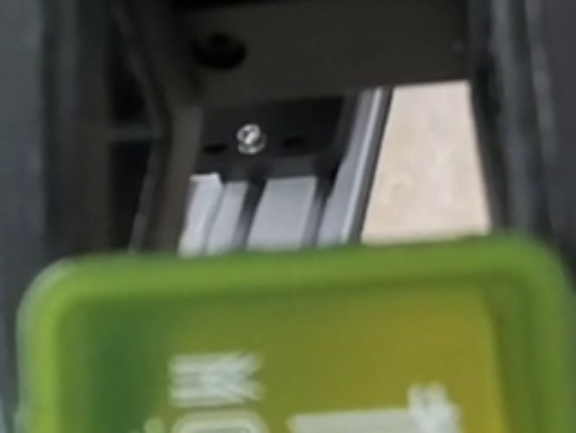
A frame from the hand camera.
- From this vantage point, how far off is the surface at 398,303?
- I'd say 7.5 cm.
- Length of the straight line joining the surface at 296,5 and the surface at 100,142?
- Straight line: 5.2 cm.
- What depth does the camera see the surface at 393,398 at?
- The camera is 7.3 cm from the surface at 393,398.
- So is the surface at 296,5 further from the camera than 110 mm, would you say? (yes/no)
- yes
